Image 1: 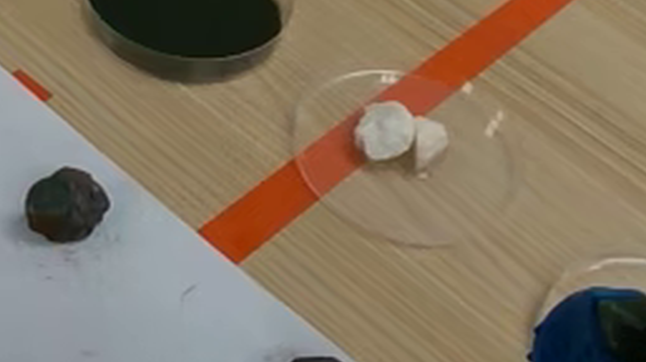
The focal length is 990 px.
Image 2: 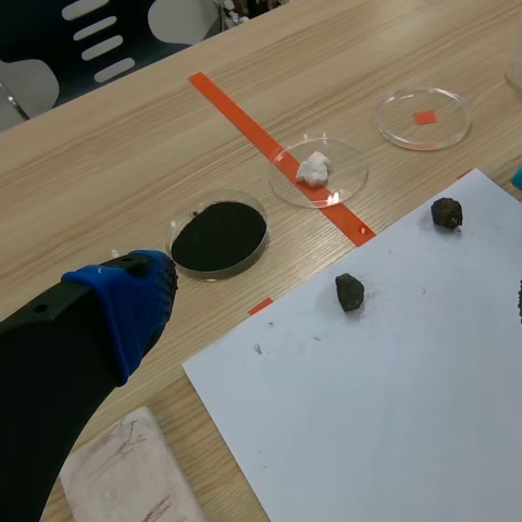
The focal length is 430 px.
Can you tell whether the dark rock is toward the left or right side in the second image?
Right.

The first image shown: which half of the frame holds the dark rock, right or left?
Left.

